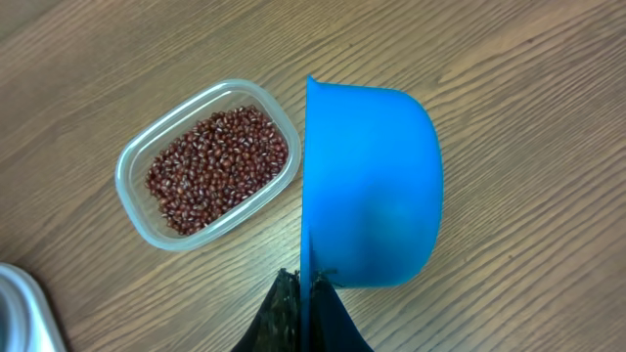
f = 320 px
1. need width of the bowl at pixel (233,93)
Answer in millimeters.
161
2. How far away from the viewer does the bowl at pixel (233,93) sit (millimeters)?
299
